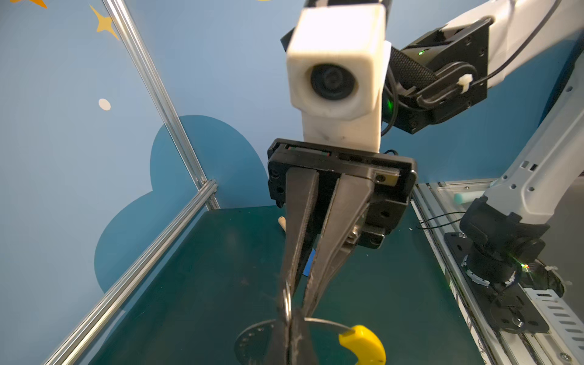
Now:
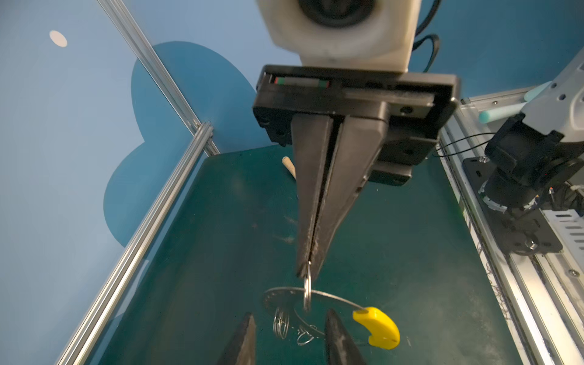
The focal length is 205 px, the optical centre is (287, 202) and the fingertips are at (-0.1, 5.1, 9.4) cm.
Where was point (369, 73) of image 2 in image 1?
[353, 150]
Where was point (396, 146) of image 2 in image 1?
[375, 207]
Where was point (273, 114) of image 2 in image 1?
[284, 169]
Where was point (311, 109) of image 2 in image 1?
[315, 167]
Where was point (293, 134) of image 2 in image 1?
[287, 189]
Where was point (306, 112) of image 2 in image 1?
[311, 168]
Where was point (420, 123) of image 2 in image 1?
[392, 190]
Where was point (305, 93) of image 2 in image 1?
[311, 157]
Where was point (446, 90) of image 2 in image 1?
[407, 166]
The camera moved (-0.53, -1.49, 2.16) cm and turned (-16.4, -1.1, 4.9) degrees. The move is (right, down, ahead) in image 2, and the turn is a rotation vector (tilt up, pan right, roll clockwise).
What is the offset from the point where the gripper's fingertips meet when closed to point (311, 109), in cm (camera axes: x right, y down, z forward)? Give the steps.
Same point in image 1: (315, 167)
Lens distortion: small, but non-square pixels can throw off triangulation
Depth by eye ≈ 10.4 cm
Right of the camera ≈ 1.2 cm
Down from the camera ≈ -4.4 cm
From the fingertips = (right, down, depth) - fingertips = (1.2, -4.4, 10.4) - (-0.1, 5.1, 9.4) = (1.3, -9.5, 1.0) cm
Between the fingers? no
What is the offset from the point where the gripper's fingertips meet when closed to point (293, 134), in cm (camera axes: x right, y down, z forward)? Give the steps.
Same point in image 1: (287, 189)
Lens distortion: small, but non-square pixels can throw off triangulation
Depth by eye ≈ 10.9 cm
Right of the camera ≈ 0.3 cm
Down from the camera ≈ -3.4 cm
From the fingertips = (right, down, depth) - fingertips = (0.3, -3.4, 10.9) - (-0.1, 5.1, 9.4) = (0.4, -8.5, 1.5) cm
Between the fingers? no
